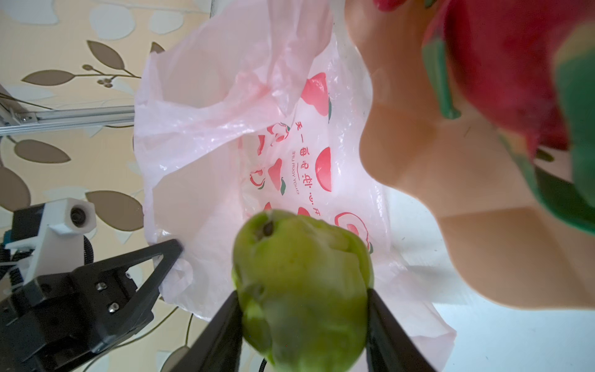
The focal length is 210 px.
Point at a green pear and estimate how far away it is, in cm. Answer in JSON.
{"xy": [302, 274], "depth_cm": 7.8}
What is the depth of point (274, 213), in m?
0.093
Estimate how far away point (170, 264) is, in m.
0.217
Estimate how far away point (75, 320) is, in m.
0.169
